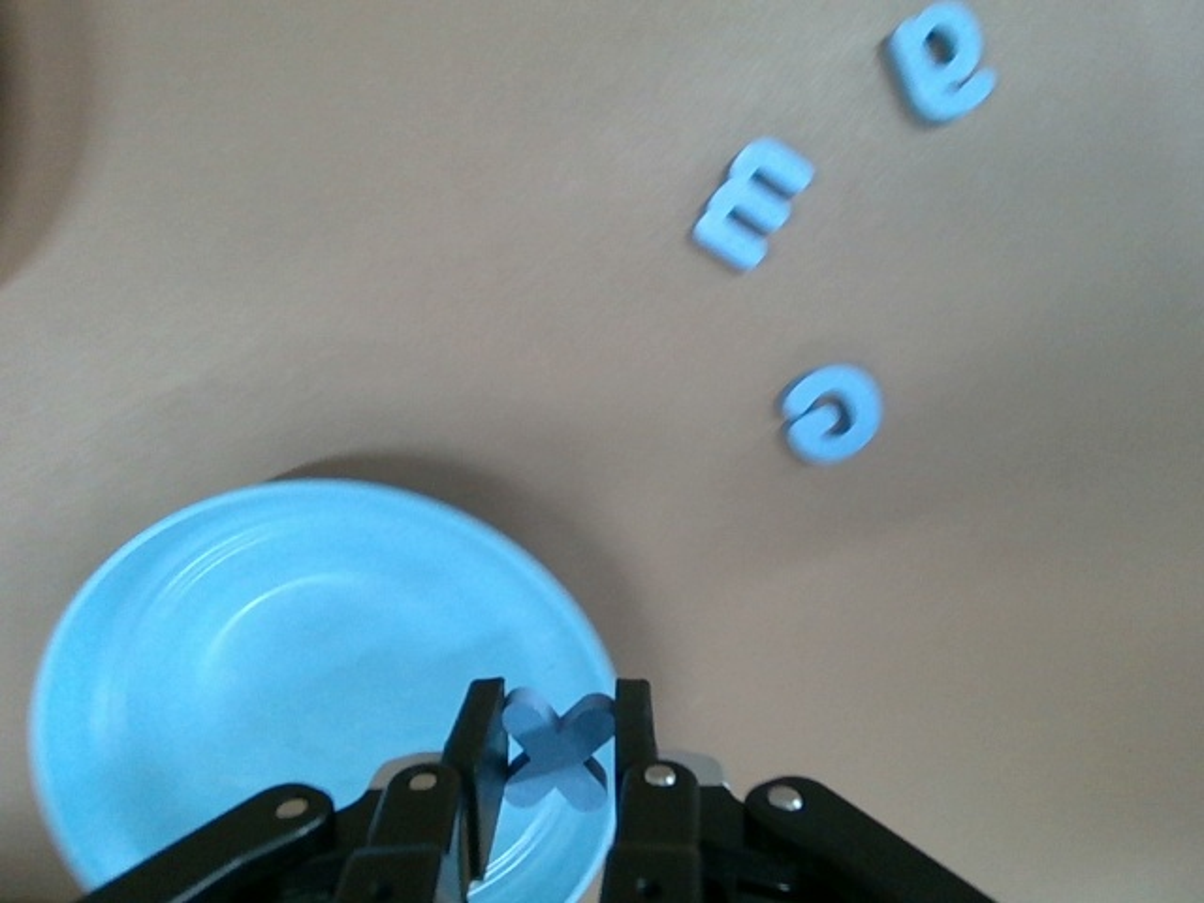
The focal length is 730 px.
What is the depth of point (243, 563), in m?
0.250
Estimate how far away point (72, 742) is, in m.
0.247
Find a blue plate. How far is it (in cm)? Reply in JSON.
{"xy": [298, 629], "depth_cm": 25.8}
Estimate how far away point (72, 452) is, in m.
0.250
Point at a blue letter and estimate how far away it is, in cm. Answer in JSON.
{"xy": [934, 46], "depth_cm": 22.8}
